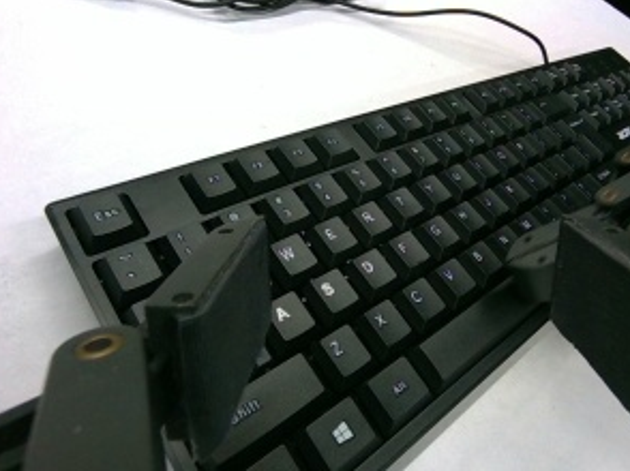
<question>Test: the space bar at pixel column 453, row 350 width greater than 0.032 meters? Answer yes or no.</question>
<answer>No.</answer>
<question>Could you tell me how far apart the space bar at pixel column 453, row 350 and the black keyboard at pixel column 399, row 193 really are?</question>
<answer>70 millimeters.</answer>
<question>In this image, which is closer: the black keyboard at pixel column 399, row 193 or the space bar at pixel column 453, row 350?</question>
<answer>The space bar.</answer>
